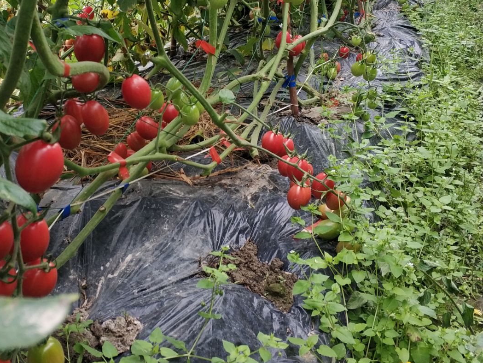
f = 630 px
open gripper how much for the red cherry tomato at pixel column 39, row 165?
Answer:
About 0.033 m across.
Looking at this photo, what's the depth of the red cherry tomato at pixel column 39, row 165?
Answer:
0.443 m from the camera.
